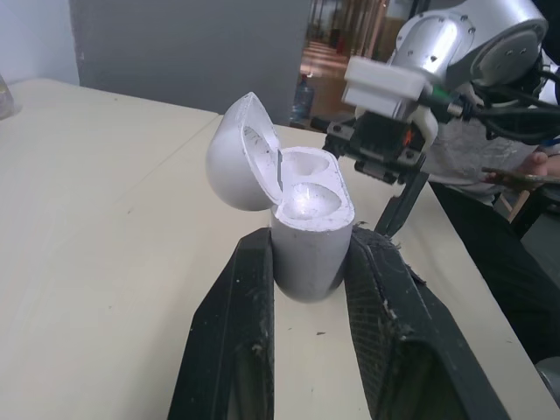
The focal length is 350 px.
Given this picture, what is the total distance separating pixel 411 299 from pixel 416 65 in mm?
212

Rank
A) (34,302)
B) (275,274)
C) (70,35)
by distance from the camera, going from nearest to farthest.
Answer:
(275,274) → (34,302) → (70,35)

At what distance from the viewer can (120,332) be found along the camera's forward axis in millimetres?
217

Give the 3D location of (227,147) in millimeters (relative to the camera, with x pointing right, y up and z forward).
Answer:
(-12, 14, 79)

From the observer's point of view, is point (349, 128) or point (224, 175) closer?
point (224, 175)

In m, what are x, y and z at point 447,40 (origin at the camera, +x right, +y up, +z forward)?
(0.114, 0.114, 0.233)

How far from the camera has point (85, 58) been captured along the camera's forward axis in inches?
29.82

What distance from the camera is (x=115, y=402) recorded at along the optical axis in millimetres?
181

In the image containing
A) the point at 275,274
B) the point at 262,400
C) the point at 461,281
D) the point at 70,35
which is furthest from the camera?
the point at 70,35

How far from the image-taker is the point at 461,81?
24.7 centimetres

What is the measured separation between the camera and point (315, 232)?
2.98 inches

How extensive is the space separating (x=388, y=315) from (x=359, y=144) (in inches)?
8.06

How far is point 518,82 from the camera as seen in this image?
266mm

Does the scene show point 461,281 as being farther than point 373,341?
Yes

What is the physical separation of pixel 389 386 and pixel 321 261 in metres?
0.029

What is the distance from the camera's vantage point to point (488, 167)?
36.76 inches

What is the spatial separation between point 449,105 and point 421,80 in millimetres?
37

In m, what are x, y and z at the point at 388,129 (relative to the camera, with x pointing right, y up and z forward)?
(0.075, 0.054, 0.238)

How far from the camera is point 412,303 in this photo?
0.063m

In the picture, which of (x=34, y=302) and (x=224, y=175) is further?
(x=34, y=302)

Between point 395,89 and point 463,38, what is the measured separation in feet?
0.243

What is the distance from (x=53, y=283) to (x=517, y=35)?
363 millimetres

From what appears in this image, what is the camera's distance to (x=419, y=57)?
232 millimetres
